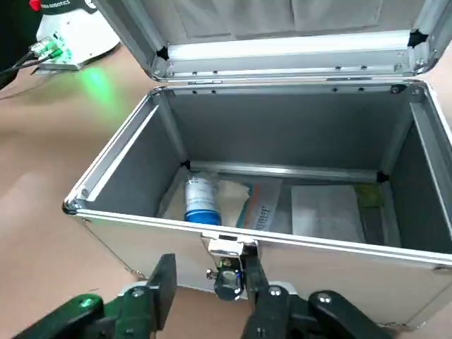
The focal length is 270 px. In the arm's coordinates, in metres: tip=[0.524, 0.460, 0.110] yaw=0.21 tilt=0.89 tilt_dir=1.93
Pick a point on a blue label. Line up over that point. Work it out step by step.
Blue label: pixel (203, 200)
Where the gripper would land: (214, 271)
Offset right in the image ≈ -0.026 m
Offset up in the image ≈ 0.094 m
Image right, in the arm's axes = (cos(yaw), sin(yaw)) = (cos(0.21), sin(0.21)) = (0.978, 0.208)
Image up, in the arm's axes = (-sin(yaw), cos(yaw)) = (-0.208, 0.978)
Move = offset right × image right + offset up × image up = -0.026 × (0.978, 0.208) + 0.094 × (-0.208, 0.978) = (-0.045, 0.087) m
Target = tip + move = (0.524, 0.460) + (-0.045, 0.087) = (0.479, 0.547) m
Length of the move = √((-0.045)² + 0.087²) = 0.098 m
Lined up before moving (within 0.02 m)? 0.098 ≥ 0.02, so no
